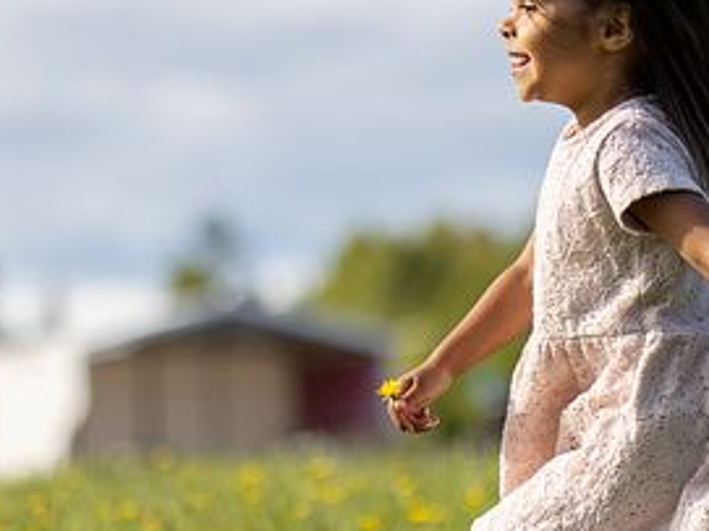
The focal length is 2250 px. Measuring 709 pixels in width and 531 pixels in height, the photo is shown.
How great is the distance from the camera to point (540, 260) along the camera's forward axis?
3.83m

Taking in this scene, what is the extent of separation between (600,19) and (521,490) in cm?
80

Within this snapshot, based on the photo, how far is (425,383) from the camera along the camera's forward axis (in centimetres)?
402

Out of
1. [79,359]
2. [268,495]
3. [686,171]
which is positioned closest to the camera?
[686,171]

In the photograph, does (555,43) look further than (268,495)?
No

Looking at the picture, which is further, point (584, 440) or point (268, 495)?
point (268, 495)

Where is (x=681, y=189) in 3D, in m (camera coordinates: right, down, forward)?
(0.51, -0.12, 3.51)

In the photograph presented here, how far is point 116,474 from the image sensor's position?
40.1 feet

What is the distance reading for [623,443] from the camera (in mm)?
3629

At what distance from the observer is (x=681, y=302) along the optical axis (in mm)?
3654

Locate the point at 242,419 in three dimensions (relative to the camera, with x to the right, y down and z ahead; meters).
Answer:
(-2.18, 3.00, 44.14)

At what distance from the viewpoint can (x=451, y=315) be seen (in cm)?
7443

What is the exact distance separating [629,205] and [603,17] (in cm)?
37

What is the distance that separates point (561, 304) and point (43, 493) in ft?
23.8

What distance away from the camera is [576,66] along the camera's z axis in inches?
149

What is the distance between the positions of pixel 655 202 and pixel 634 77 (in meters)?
0.35

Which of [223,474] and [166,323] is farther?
[166,323]

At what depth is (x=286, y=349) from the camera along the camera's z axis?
147 feet

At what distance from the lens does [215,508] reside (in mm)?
9214

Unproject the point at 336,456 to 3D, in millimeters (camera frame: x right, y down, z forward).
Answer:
(-102, 1087, 12872)

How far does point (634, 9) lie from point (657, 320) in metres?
0.52

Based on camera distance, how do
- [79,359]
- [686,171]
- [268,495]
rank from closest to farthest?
[686,171], [268,495], [79,359]

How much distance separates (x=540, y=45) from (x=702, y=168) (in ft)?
1.14
